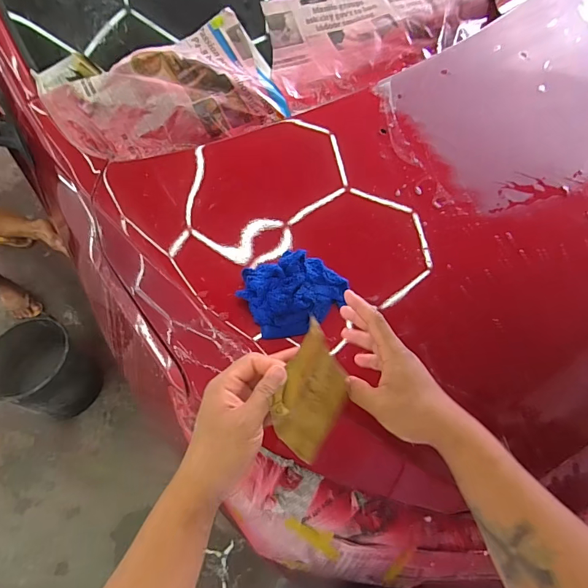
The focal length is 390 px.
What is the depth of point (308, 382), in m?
0.426
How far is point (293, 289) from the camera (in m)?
0.530
